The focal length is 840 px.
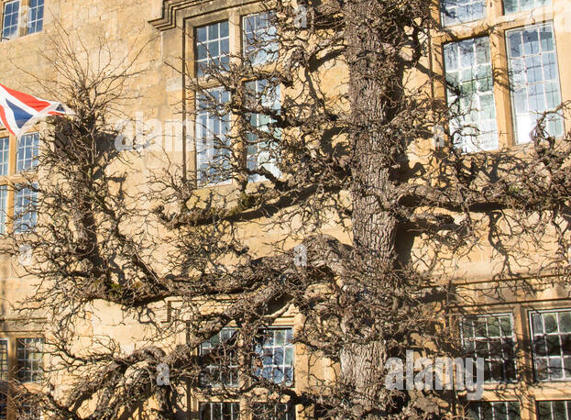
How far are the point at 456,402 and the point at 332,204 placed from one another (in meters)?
2.33

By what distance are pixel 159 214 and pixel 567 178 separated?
4443 mm

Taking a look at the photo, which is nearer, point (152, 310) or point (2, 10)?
point (152, 310)

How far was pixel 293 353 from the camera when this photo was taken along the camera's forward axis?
9.30 meters

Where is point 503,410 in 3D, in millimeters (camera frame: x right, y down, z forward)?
(1990, 1851, 8272)

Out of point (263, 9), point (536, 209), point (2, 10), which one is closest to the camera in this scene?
point (536, 209)

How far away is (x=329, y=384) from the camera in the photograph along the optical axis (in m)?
8.43

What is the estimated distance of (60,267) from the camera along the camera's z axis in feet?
32.7

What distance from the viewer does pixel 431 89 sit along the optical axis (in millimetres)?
9043

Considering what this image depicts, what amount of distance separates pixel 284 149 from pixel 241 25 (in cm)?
202

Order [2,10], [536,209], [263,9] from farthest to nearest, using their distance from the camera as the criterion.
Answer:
1. [2,10]
2. [263,9]
3. [536,209]

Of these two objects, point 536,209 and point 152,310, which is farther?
point 152,310

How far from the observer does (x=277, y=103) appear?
388 inches

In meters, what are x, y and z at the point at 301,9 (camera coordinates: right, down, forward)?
(0.17, -2.21, 9.34)

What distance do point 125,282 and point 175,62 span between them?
9.19 ft

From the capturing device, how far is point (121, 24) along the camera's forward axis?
35.8 ft

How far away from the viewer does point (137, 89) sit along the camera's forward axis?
1058cm

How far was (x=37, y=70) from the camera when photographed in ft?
40.4

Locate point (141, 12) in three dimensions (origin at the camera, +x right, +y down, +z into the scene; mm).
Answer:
(-1871, -2582, 10789)

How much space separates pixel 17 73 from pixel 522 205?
8.05 m

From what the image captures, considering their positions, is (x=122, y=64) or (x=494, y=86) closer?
(x=494, y=86)

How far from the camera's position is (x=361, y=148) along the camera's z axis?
874cm

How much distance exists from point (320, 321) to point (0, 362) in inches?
225
